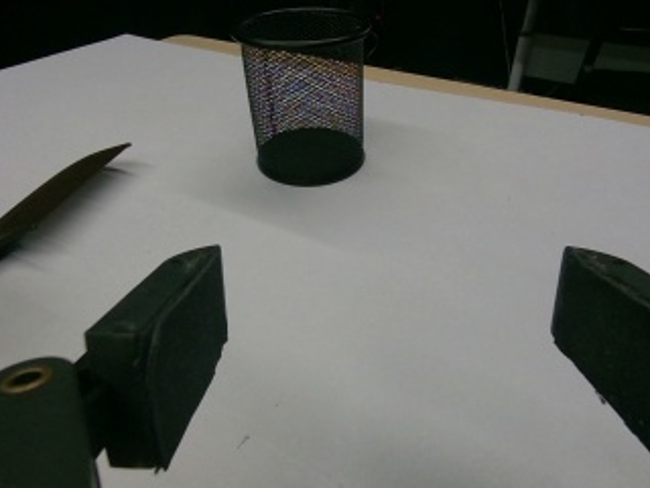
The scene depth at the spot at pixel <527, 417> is 0.176 meters.
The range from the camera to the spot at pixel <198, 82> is 0.483 meters.
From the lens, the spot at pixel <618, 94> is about 0.967 meters away.
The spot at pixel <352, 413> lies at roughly 0.182 meters from the camera.
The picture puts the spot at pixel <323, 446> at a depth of 0.173 meters.
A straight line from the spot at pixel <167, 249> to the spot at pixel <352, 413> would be 0.153 meters long.
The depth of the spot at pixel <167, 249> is 0.271 meters.
